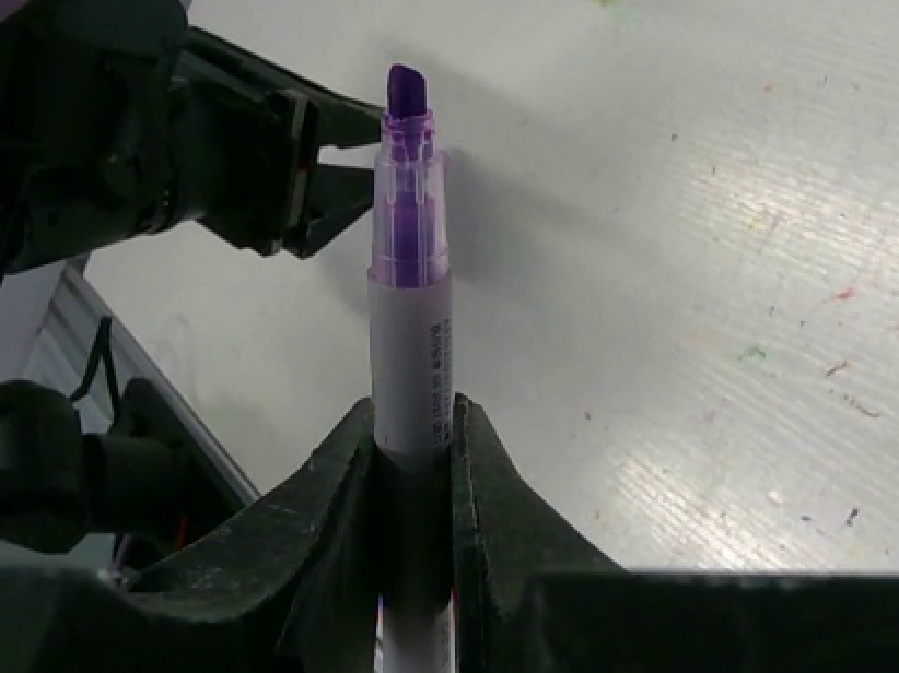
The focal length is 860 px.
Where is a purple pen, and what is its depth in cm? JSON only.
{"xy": [412, 285], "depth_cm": 10.7}
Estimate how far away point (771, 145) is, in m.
0.343
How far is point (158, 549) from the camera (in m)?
0.571
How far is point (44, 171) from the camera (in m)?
0.302
